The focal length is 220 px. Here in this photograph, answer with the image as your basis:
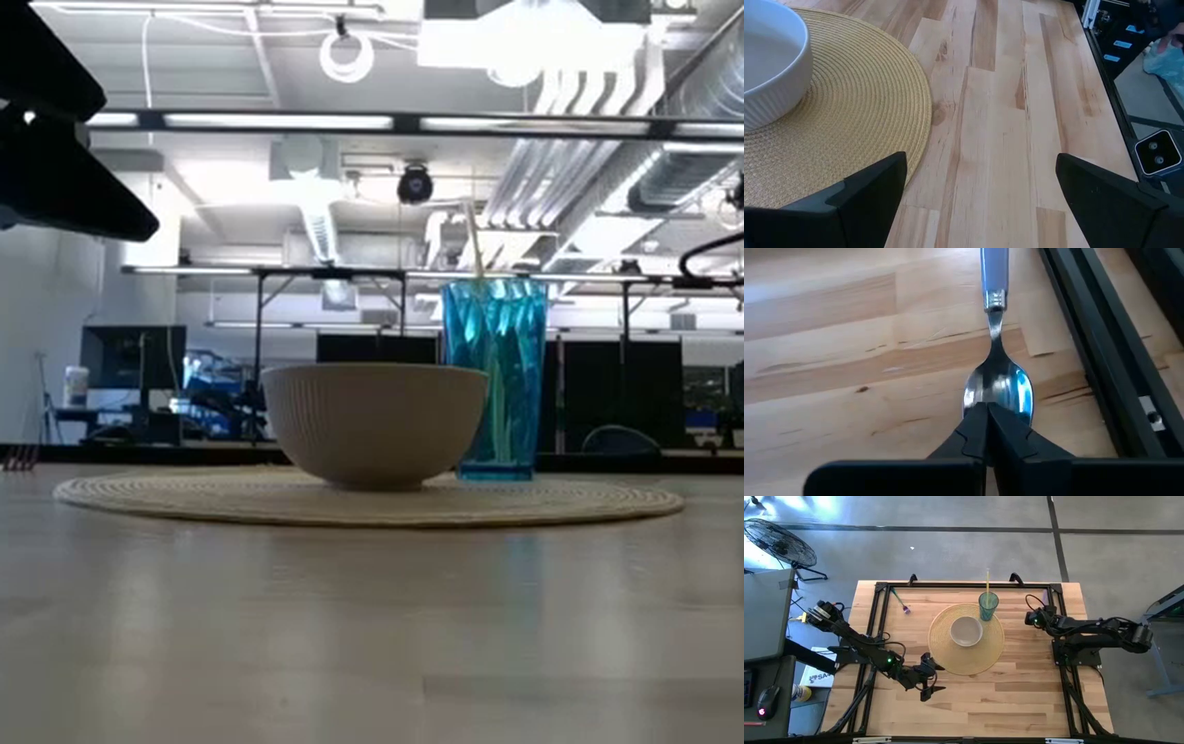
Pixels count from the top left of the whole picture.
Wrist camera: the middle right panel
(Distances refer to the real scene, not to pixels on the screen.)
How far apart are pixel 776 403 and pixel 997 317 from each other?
5.49 inches

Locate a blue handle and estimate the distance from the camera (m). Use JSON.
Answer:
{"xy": [995, 269], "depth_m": 0.127}

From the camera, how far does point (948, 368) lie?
13.1cm

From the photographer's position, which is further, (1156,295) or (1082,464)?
(1156,295)

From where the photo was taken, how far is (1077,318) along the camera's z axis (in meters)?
0.127

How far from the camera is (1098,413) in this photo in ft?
0.379

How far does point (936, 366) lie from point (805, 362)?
84mm

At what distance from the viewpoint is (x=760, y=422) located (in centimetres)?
12.7

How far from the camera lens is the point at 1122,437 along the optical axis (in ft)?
0.341

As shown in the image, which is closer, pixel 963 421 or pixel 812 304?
pixel 963 421

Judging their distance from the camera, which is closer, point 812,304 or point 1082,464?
point 1082,464

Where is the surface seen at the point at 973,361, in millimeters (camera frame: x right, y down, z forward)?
(3, -6, 132)

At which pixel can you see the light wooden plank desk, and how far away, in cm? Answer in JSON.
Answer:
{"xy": [847, 337], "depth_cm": 14.4}

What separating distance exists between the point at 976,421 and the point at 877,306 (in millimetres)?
114

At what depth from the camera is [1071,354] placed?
0.129m

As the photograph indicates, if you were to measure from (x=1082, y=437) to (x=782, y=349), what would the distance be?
189 mm

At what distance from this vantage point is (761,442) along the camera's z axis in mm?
123

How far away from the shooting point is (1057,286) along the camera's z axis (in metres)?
0.139

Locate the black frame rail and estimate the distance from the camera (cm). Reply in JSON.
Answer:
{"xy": [1101, 330], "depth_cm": 11.6}

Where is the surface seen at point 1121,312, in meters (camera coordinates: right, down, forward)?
(0.083, -0.032, 0.121)
